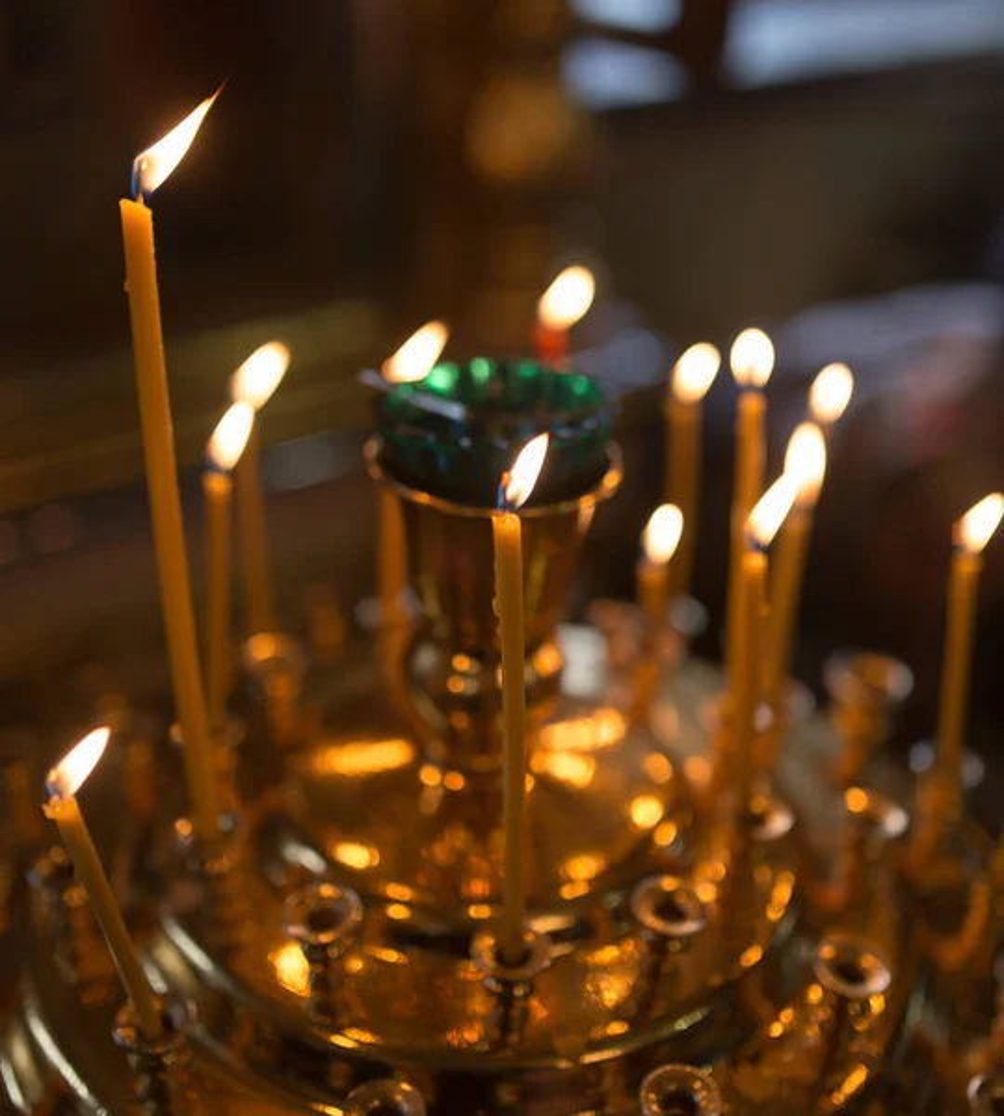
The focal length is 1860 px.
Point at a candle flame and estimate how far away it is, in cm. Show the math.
Pixel: (168, 151)
Opposite edges: (132, 194), (218, 90)
Size in the image = sqrt((218 - 132)^2 + (194 - 90)^2) = 135 px
Actual size ≈ 3.4 cm
Depth = focal length * actual size / size in the image = 1860 * 3.4 / 135 = 46.8 cm
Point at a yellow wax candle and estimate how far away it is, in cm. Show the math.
Pixel: (164, 467)
Opposite edges: (142, 155), (203, 836)
Size in the image = sqrt((203 - 142)^2 + (836 - 155)^2) = 684 px
Actual size ≈ 18.6 cm
Depth = focal length * actual size / size in the image = 1860 * 18.6 / 684 = 50.6 cm
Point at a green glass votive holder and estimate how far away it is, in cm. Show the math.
Pixel: (493, 430)
Opposite edges: (378, 430), (612, 426)
Size in the image = sqrt((612 - 378)^2 + (430 - 426)^2) = 234 px
Actual size ≈ 6.6 cm
Depth = focal length * actual size / size in the image = 1860 * 6.6 / 234 = 52.5 cm
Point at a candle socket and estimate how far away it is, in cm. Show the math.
Pixel: (846, 996)
Opposite edges: (824, 1094), (856, 938)
Size in the image = sqrt((856 - 824)^2 + (1094 - 938)^2) = 159 px
Actual size ≈ 4.5 cm
Depth = focal length * actual size / size in the image = 1860 * 4.5 / 159 = 52.6 cm
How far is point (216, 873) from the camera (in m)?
0.561
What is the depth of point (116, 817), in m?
0.611
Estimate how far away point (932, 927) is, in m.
0.590
